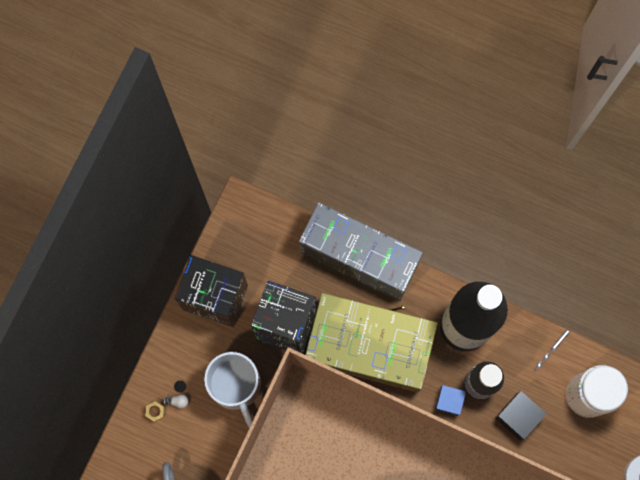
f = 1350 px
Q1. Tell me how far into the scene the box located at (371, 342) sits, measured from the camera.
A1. Depth: 1.95 m.

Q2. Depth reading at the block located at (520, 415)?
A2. Close to 1.94 m.

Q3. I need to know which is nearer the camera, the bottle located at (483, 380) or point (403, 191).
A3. The bottle located at (483, 380) is in front.

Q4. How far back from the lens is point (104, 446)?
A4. Depth: 1.98 m.

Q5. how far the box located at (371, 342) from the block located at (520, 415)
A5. 0.24 m or so.

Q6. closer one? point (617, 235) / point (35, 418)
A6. Should be point (35, 418).

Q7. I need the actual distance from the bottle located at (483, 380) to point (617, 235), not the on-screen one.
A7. 1.14 m

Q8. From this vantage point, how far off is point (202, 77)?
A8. Maybe 2.97 m.

